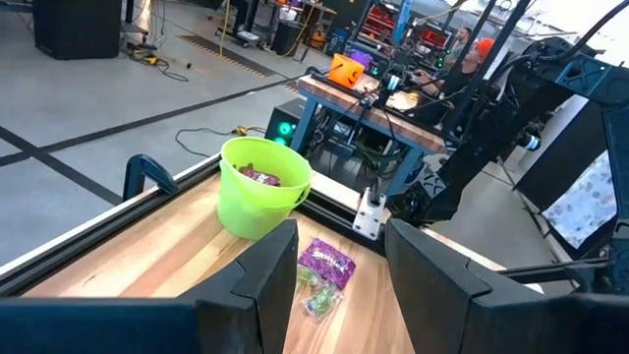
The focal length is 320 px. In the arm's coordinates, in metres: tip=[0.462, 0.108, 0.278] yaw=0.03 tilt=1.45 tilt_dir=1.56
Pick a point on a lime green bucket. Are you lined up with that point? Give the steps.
Lime green bucket: at (263, 187)
Spot straight below the gripper: below the image
Error right in the image ≈ -0.030 m
Error up in the image ≈ 0.290 m
Image right, in the arm's axes = (cos(yaw), sin(yaw)) = (cos(0.03), sin(0.03)) = (1.000, 0.030)
Image up, in the arm's axes = (-sin(yaw), cos(yaw)) = (-0.030, 1.000)
Move = error right × image right + error up × image up = -0.030 × (1.000, 0.030) + 0.290 × (-0.030, 1.000) = (-0.039, 0.289) m
Goal = tip + move = (0.462, 0.108) + (-0.039, 0.289) = (0.423, 0.397) m
Distance to move = √((-0.039)² + 0.289²) = 0.292 m
Lined up (within 0.02 m)? 0.292 ≥ 0.02, so no
